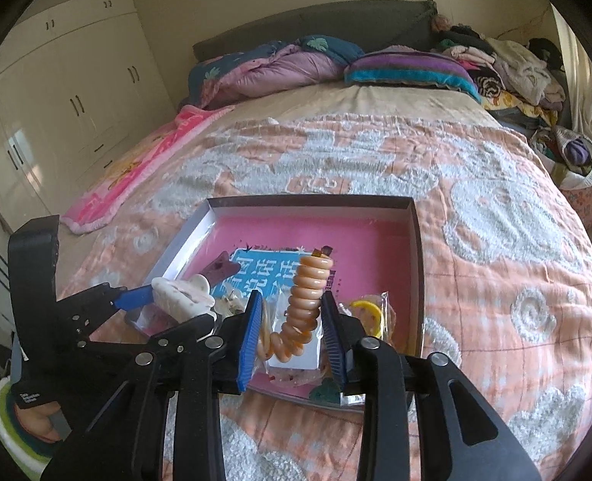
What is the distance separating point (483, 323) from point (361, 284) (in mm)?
136

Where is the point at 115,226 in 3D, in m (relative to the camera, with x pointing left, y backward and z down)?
(0.450, -0.461, -0.035)

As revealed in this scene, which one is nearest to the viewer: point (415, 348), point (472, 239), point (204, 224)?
point (415, 348)

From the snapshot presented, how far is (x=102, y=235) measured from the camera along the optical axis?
0.46 meters

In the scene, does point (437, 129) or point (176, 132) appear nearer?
point (437, 129)

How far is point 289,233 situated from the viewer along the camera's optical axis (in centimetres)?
30.4

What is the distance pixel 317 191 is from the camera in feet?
1.17

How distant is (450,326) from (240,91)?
1336mm

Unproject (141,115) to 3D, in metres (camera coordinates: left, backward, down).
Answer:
(1.720, -1.919, -1.397)

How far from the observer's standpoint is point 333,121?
55.1cm

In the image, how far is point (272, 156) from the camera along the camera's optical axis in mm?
472

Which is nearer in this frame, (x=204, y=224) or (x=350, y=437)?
(x=350, y=437)

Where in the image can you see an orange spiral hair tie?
(306, 295)

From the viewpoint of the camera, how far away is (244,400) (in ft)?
0.57

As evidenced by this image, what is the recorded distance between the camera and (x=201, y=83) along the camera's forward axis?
1034 millimetres

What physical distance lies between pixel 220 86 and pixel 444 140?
1.13m

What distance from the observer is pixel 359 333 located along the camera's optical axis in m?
0.08

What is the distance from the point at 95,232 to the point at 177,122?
32.72 inches
